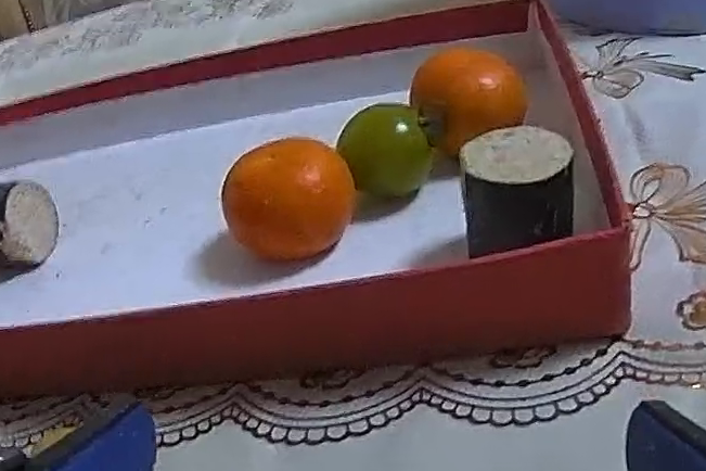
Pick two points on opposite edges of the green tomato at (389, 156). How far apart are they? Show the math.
Physical size ≈ 3.3 cm
Endpoints: (365, 108), (408, 194)
Apparent size = √((408 - 365)² + (194 - 108)²) = 96 px
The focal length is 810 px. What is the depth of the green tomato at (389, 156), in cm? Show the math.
Distance from the camera = focal length · physical size / apparent size = 810 · 3.3 / 96 = 27.8 cm
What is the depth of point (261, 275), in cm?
27.0
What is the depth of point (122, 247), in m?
0.308
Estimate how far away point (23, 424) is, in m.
0.228
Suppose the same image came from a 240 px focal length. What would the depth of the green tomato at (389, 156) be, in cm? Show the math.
Distance from the camera = focal length · physical size / apparent size = 240 · 3.3 / 96 = 8.2 cm
